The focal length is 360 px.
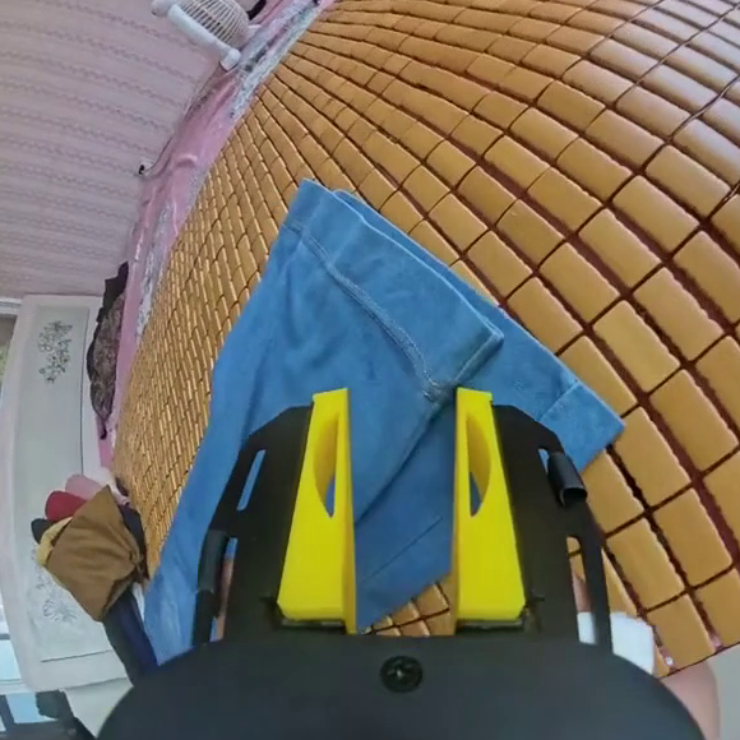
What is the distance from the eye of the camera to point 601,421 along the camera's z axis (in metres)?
0.114

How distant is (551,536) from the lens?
0.211 ft

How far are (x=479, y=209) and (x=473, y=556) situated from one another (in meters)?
0.161

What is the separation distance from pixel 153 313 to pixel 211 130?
39.4 cm

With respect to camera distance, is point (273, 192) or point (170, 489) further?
point (170, 489)

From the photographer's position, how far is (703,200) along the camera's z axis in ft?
0.295

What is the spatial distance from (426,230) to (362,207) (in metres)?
0.054

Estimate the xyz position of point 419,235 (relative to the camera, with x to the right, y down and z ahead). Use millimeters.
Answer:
(26, -75, 191)

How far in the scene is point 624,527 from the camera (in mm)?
103

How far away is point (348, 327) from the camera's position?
210 millimetres

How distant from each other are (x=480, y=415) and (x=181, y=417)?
480 millimetres

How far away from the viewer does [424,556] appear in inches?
6.33

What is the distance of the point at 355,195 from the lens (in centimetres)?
23.5

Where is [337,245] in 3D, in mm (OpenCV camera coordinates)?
(-22, -80, 225)

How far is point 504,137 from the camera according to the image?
15.8cm

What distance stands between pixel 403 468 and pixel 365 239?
0.434 ft

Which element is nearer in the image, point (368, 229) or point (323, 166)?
point (368, 229)

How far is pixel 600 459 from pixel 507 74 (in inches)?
8.35

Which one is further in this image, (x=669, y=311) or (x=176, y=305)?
(x=176, y=305)

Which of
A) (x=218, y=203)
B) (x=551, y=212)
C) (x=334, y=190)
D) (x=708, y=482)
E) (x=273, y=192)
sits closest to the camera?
(x=708, y=482)

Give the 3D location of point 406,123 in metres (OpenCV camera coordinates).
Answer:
(0.021, -0.168, 0.212)

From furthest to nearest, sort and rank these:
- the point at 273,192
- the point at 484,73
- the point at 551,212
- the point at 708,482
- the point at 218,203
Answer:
the point at 218,203
the point at 273,192
the point at 484,73
the point at 551,212
the point at 708,482

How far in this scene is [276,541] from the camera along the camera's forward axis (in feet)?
0.230
